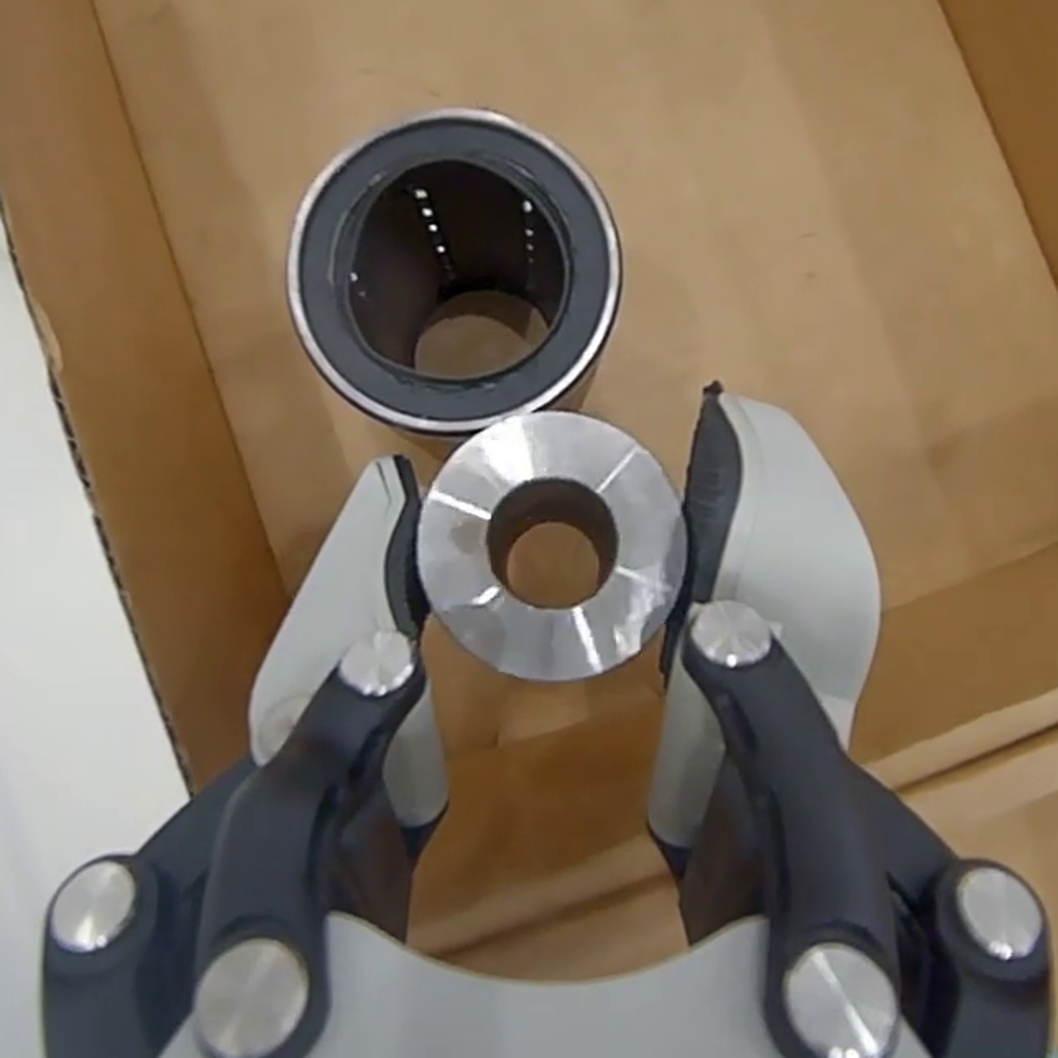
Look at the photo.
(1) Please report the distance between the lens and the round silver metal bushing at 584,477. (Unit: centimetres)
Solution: Around 11.2 cm.
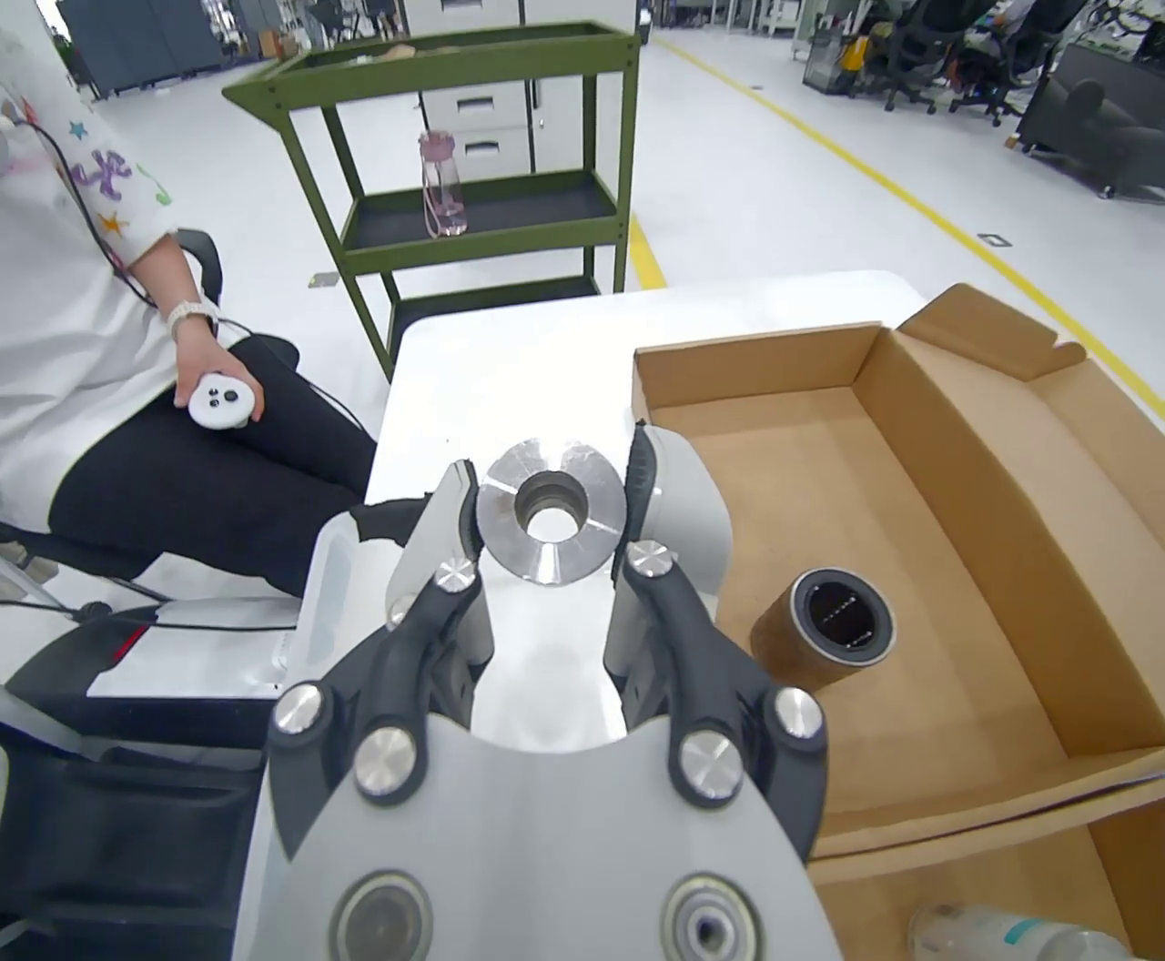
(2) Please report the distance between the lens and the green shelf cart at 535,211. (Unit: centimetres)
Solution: Around 104.5 cm.
